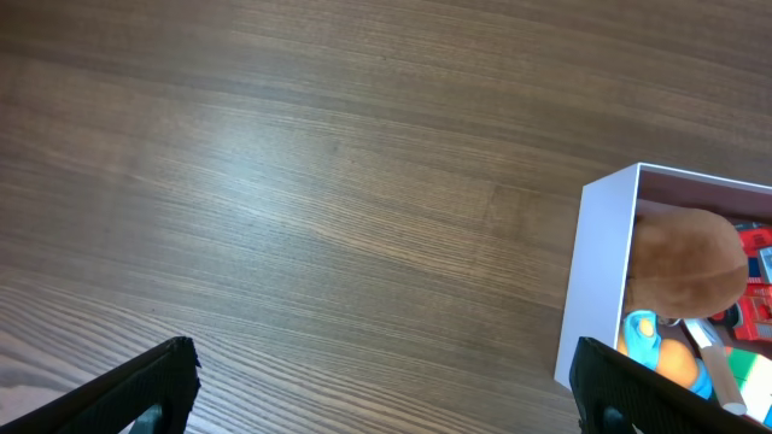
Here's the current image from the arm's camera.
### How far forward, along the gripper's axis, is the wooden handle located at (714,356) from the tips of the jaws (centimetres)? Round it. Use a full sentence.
The approach-axis offset between the TCP and the wooden handle located at (714,356) is 17 centimetres.

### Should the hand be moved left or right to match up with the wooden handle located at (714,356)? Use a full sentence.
To center on the wooden handle located at (714,356), the arm must translate right.

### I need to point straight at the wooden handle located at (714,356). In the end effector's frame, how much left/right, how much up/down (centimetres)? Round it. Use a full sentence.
To line the gripper up with the wooden handle located at (714,356) in its own frame, it should move 27 centimetres to the right and 17 centimetres down.

